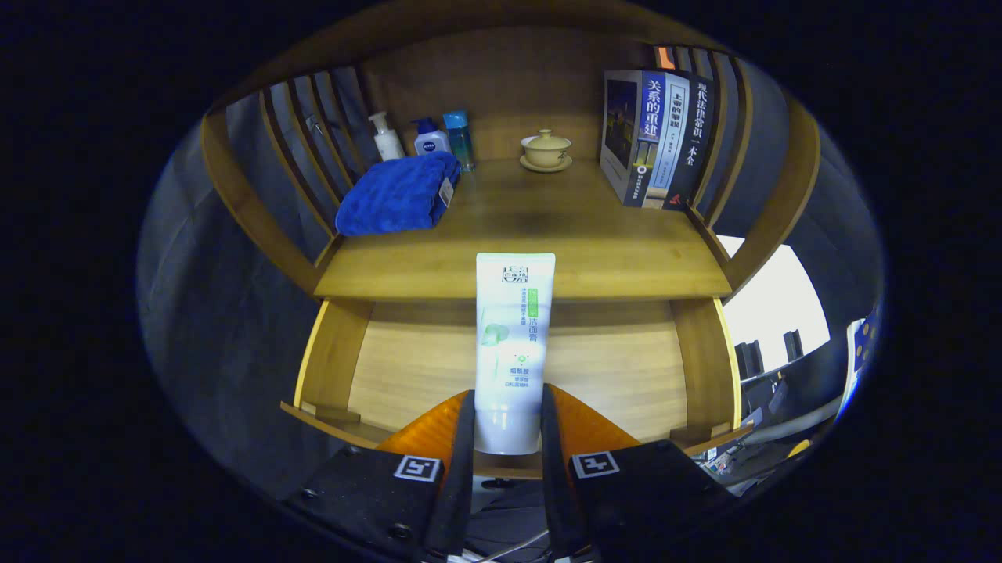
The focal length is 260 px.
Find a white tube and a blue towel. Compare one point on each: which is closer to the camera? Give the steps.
White tube: at (513, 274), depth ≈ 14.3 cm
Blue towel: at (391, 204), depth ≈ 32.0 cm
Depths: 14.3 < 32.0
Answer: white tube
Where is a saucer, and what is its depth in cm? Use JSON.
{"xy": [523, 161], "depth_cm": 43.4}
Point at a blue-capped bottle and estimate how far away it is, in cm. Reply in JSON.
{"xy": [454, 118], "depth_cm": 34.5}
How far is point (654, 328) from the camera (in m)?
0.361
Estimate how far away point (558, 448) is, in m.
0.078
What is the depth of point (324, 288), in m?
0.299
